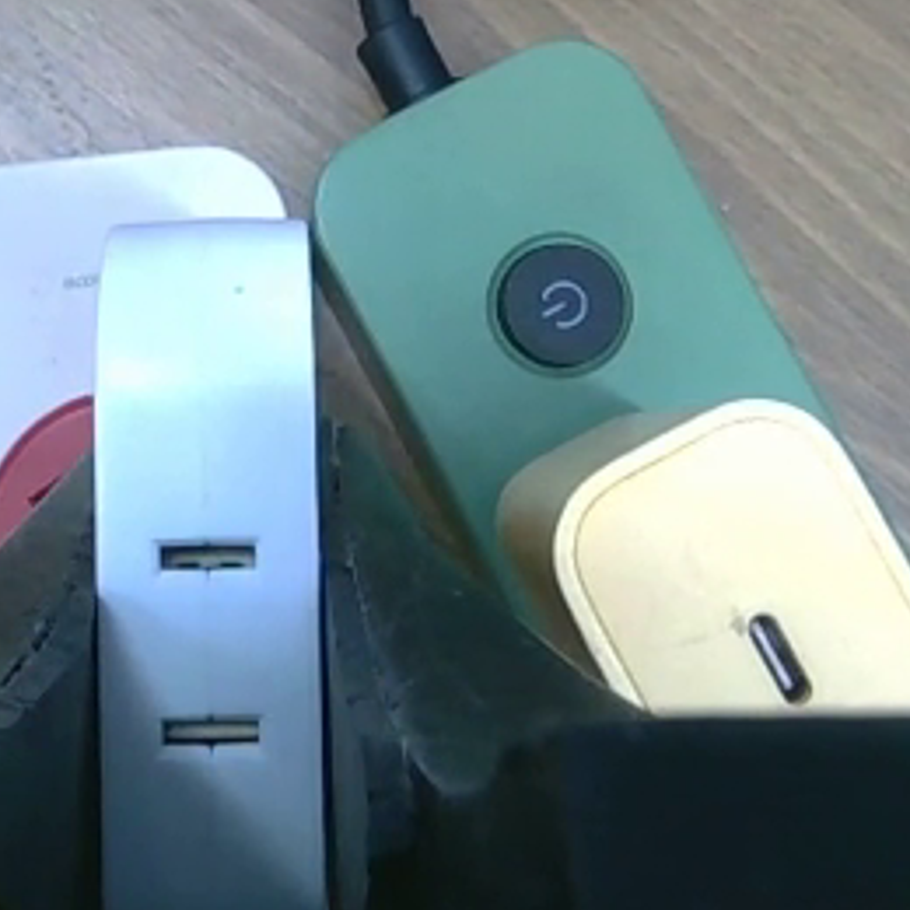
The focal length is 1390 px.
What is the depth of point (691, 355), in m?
0.17
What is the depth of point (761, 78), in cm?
20.0
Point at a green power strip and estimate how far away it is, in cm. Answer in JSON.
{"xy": [533, 274], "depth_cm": 16.7}
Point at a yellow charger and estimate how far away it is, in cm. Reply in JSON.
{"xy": [719, 561], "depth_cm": 11.7}
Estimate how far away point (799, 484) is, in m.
0.12
